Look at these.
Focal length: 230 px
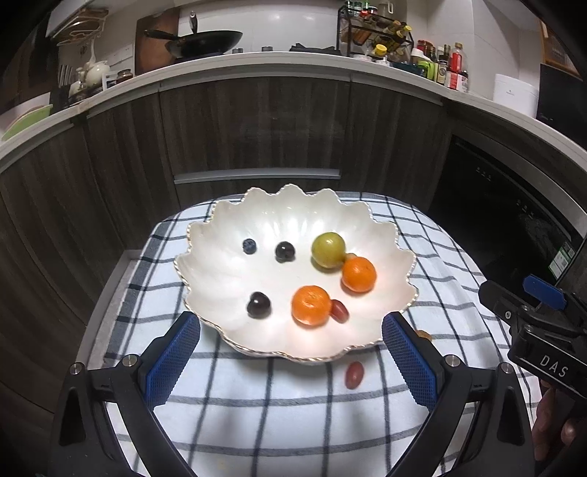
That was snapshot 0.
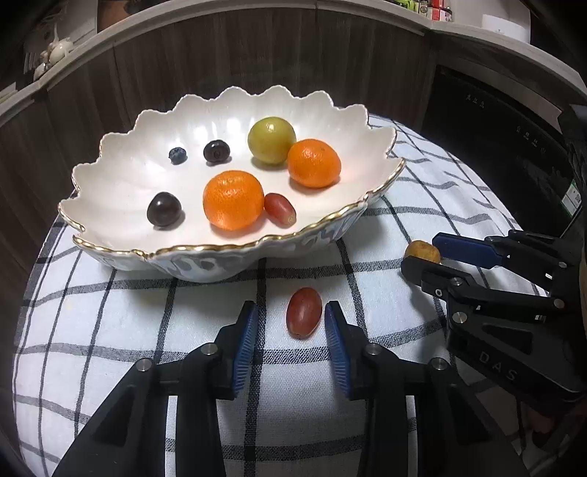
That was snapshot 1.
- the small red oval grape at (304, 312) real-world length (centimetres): 3.0
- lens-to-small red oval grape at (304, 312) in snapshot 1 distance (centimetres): 11.7
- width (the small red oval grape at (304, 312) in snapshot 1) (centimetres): 2.0
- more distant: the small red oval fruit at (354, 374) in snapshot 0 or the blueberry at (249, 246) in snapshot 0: blueberry
